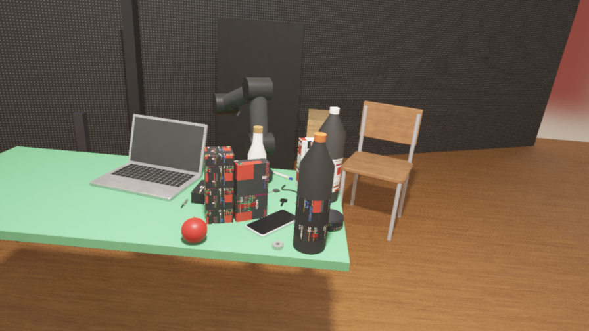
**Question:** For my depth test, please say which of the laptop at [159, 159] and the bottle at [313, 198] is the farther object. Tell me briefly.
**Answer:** I'd go with the laptop.

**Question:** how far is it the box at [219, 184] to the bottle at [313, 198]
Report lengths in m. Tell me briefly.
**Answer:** About 0.28 metres apart.

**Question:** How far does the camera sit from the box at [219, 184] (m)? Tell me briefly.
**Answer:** 1.04 metres.

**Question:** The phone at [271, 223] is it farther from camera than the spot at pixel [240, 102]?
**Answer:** no

